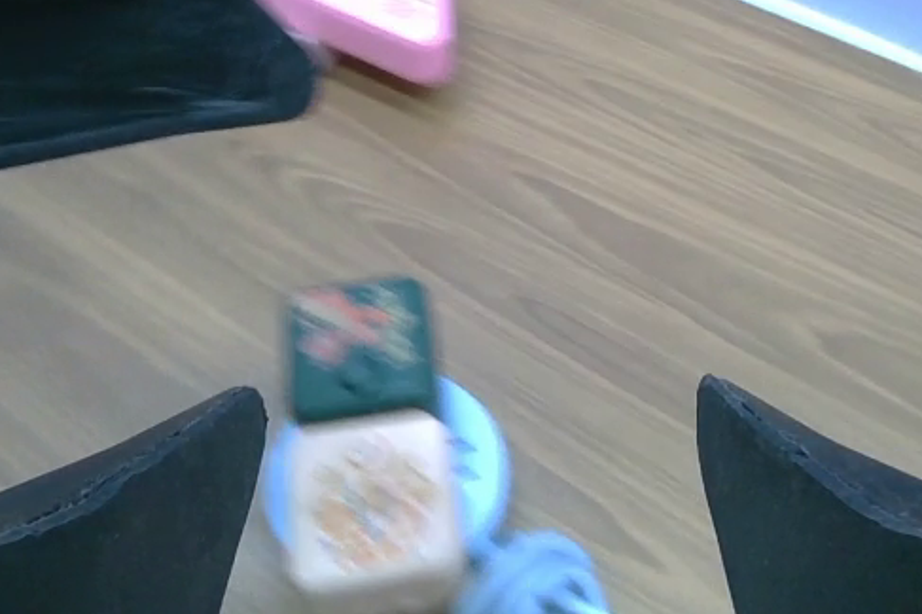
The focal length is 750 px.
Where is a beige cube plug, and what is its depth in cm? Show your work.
Pixel: (379, 550)
Edge pixels: (293, 529), (456, 506)
Span in the image = sqrt((456 - 293)^2 + (529 - 506)^2) = 165 px
Physical span: about 5.3 cm
Distance = focal length * physical span / span in the image = 750 * 5.3 / 165 = 24.1 cm
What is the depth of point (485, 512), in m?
0.300
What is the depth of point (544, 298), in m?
0.396
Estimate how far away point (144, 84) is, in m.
0.122
